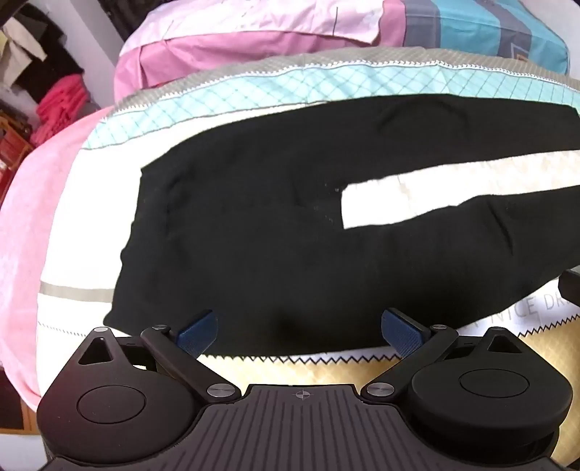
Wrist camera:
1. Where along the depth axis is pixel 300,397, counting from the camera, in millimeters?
It's about 62 millimeters away.
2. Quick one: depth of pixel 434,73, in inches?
Pixel 434,73 sits about 14 inches away.
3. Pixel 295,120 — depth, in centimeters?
That's 35 centimeters.
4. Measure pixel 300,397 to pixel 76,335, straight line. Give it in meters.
0.39 meters or so.
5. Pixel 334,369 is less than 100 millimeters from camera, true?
no
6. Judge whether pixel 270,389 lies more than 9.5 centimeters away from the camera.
no
